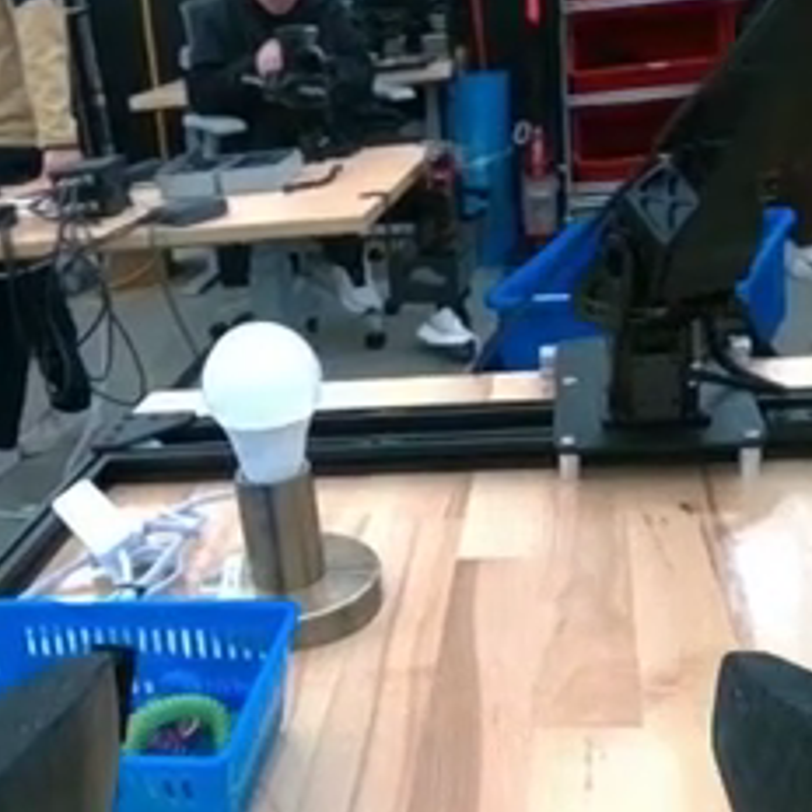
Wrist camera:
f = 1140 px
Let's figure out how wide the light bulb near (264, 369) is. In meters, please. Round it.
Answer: Something like 0.05 meters.
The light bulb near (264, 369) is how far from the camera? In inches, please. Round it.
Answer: Close to 21 inches.
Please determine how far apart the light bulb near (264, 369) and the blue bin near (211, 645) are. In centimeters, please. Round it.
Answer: They're about 13 centimeters apart.
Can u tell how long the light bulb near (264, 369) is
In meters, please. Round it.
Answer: 0.08 meters end to end.
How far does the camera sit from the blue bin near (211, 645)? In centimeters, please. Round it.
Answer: Its depth is about 50 centimeters.
